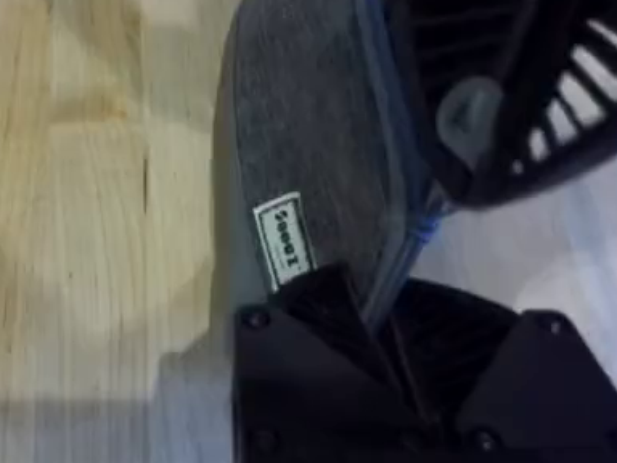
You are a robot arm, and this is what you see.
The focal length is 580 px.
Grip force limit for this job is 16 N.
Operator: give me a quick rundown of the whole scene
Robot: A dark grey pouch-like item with a small pale tag lies on a light wood-look surface. Black gripper parts, some with slots, come in from the bottom and the upper right. The right side of the view is paler and blurry.
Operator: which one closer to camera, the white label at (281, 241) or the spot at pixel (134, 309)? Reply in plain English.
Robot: The white label at (281, 241) is closest.
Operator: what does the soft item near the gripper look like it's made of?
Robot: woven fabric
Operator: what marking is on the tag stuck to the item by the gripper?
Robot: The tag is pale with a dark border and dark lettering running along it.
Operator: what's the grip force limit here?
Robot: 16 N
